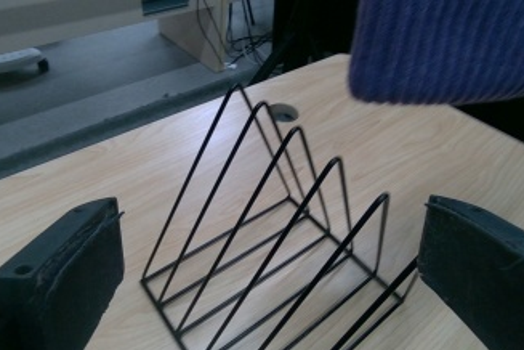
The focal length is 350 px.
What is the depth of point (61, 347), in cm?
6.7
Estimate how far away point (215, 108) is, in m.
0.52
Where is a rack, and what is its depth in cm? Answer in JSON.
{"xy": [266, 288], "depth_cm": 32.8}
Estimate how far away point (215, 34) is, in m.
1.66
